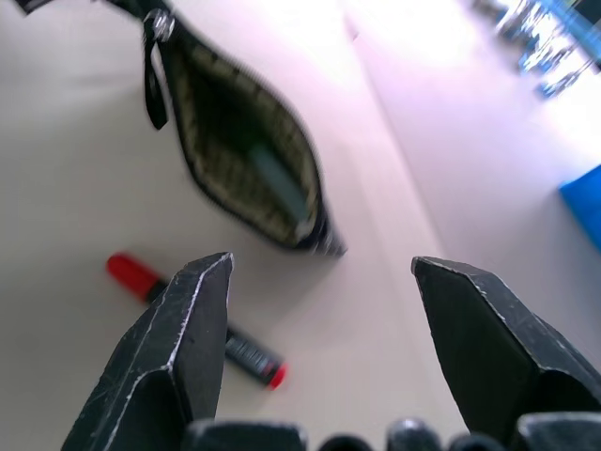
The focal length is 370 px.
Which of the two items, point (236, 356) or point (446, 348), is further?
point (236, 356)

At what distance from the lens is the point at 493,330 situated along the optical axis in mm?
67

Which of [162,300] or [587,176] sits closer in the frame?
[162,300]

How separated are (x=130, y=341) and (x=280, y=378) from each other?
6.20 inches

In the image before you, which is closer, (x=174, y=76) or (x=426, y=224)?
(x=174, y=76)

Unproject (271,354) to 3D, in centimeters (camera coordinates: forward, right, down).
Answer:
(20.7, -1.3, 7.3)

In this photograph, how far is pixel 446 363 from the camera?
0.279ft

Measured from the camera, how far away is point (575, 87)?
0.464m

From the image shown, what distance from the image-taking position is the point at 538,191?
14.04 inches

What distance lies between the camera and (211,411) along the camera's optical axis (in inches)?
2.85

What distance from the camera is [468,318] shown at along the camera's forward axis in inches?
2.96

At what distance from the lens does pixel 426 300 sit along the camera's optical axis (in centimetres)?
9.8

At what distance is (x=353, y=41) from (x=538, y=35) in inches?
10.10

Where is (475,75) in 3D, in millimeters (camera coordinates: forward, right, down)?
(415, 203, -167)

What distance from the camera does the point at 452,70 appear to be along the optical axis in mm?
406

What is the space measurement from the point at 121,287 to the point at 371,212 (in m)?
0.182

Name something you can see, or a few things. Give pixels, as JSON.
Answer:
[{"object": "open pouch", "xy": [216, 113]}, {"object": "pale green highlighter", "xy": [276, 183]}]

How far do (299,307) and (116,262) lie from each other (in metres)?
0.111
